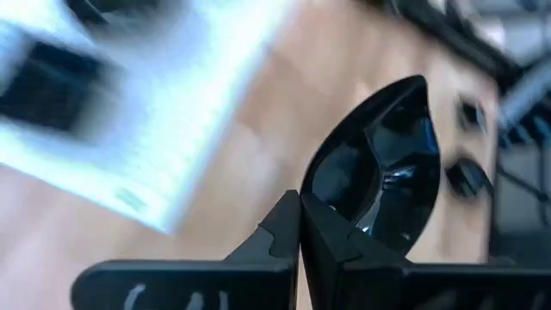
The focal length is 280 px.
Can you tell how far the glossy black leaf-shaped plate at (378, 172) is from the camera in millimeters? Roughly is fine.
130 mm
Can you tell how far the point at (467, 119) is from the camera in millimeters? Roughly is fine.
542 mm
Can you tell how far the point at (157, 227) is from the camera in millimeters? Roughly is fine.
323 mm
